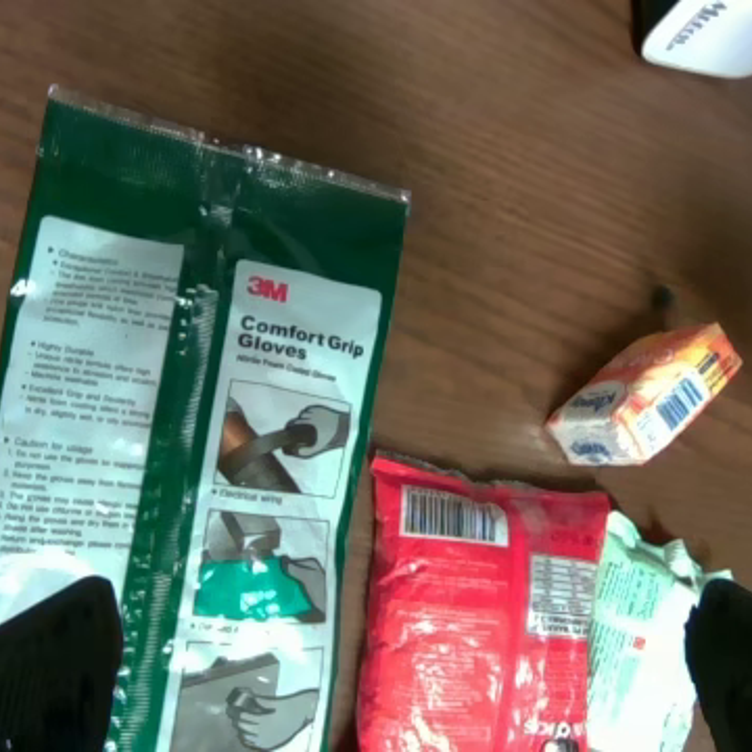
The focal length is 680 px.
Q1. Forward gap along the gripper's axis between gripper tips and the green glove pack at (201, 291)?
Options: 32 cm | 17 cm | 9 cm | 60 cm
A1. 17 cm

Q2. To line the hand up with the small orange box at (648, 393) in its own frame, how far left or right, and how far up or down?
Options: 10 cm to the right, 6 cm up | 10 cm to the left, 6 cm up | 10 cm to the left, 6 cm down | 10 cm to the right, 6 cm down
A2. 10 cm to the right, 6 cm down

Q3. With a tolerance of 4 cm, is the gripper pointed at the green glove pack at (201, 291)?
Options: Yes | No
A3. No

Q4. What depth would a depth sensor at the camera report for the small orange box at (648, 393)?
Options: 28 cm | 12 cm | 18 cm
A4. 28 cm

